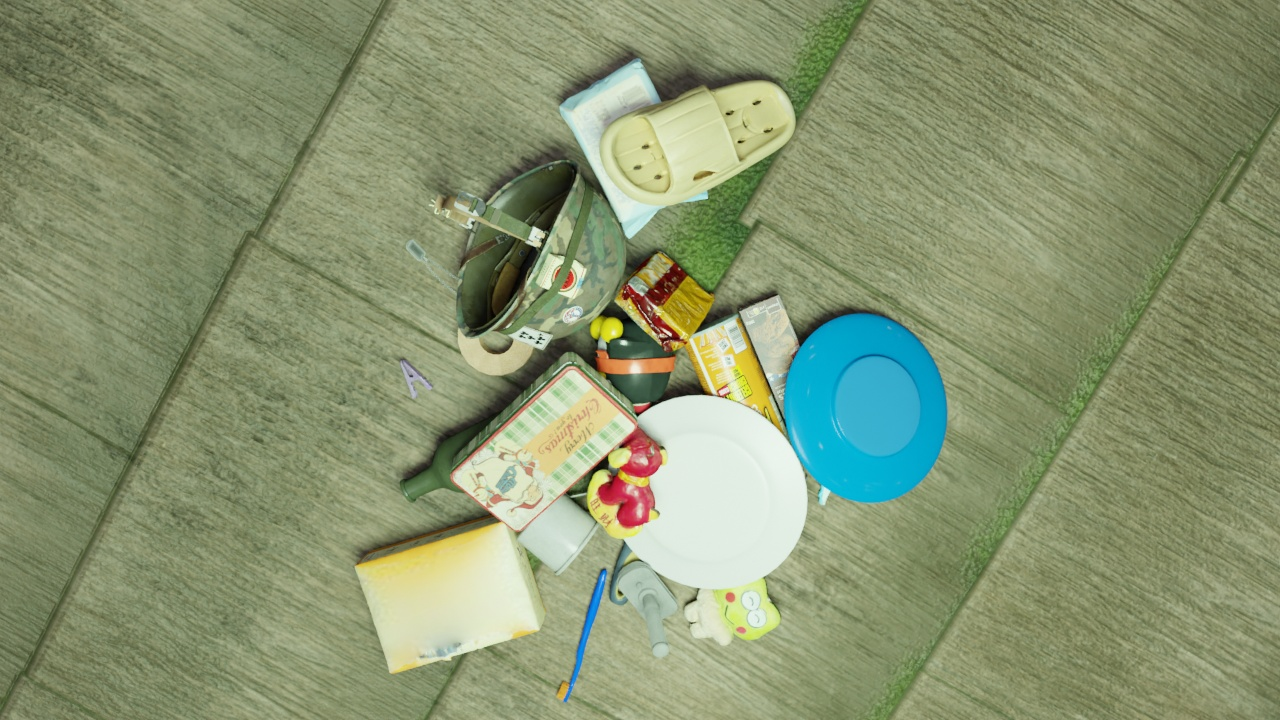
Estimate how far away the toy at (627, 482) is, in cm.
106.7
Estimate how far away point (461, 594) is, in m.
1.088
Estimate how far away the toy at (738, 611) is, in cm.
114.3
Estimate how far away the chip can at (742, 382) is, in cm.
109.9
